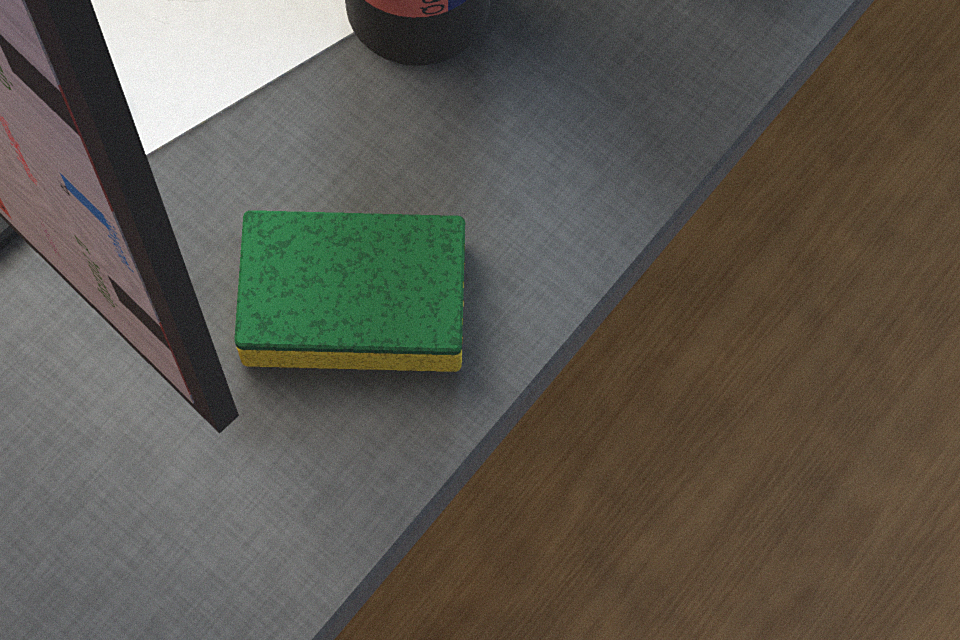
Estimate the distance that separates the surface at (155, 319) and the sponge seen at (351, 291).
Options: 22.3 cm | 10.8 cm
22.3 cm
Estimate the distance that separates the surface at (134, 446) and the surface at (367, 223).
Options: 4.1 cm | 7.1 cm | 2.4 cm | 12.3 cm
12.3 cm
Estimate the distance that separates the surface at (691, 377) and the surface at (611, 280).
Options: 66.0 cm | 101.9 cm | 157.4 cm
66.0 cm
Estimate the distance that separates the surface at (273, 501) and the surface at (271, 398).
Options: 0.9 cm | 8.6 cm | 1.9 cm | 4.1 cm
4.1 cm
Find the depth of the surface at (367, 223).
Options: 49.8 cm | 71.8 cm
71.8 cm
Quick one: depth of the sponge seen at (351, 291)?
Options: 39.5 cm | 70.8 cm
70.8 cm
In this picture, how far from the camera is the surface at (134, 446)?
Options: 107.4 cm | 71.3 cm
71.3 cm
